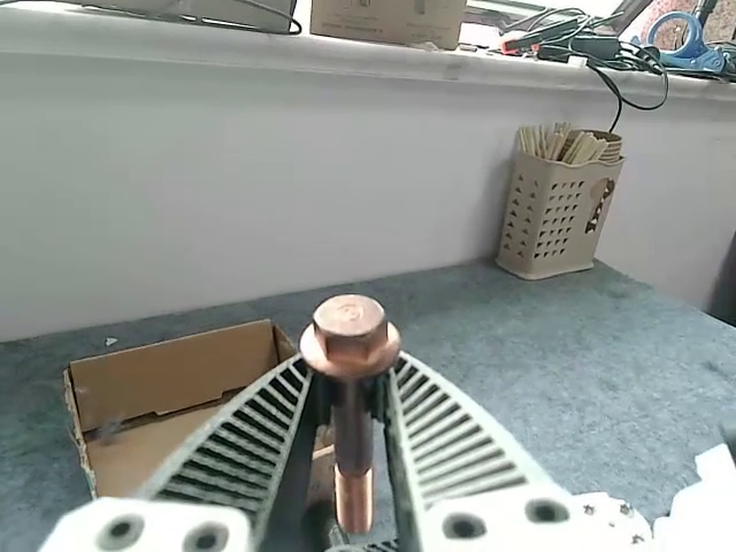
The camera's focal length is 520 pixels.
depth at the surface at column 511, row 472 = 83mm
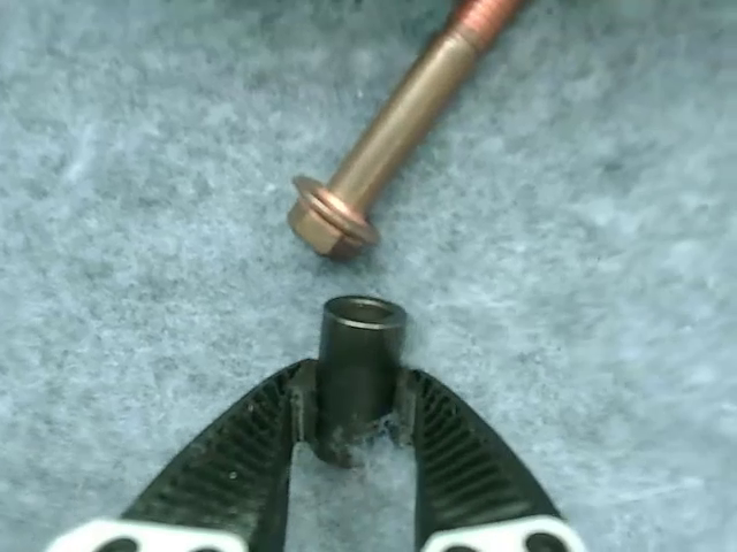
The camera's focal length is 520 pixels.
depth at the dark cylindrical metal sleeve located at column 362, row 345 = 103mm
